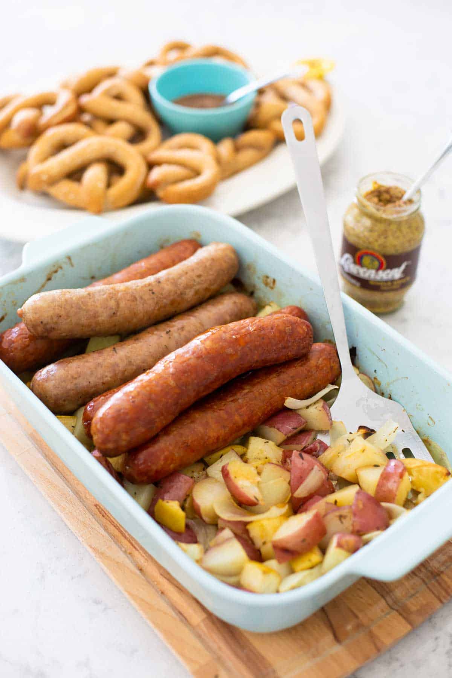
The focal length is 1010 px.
How far are the glass mustard jar located at (381, 241) and the red smoked sausage located at (194, 376) from each other (inches)? Round it. Don't use digits. Answer: Eight inches.
Is the knotted pretzel located at (93, 165) or is the glass mustard jar located at (381, 241) the farther one from the camera? Answer: The knotted pretzel.
Which sits further from the lens, the teal ceramic bowl located at (202, 84) or the roasted sausage located at (131, 355)? Answer: The teal ceramic bowl.
Please tell me the depth of the spot at pixel (10, 437) as seen from the camera. Measure in inches. Round it. Don't use digits. Answer: Twenty-seven inches.
